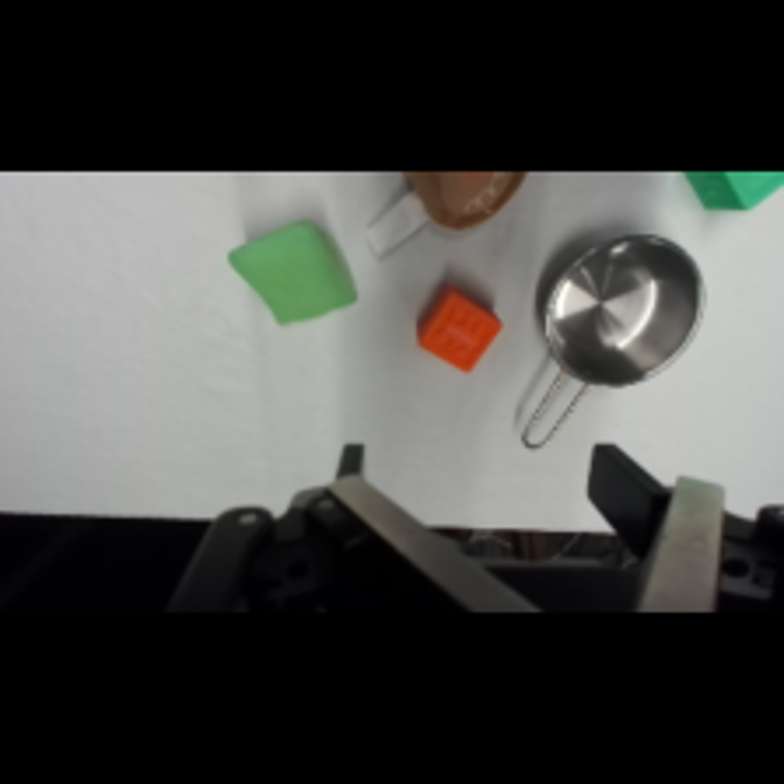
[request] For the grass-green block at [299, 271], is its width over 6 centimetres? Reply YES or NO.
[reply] YES
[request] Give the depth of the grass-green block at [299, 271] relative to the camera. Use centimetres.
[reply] 37.0 centimetres
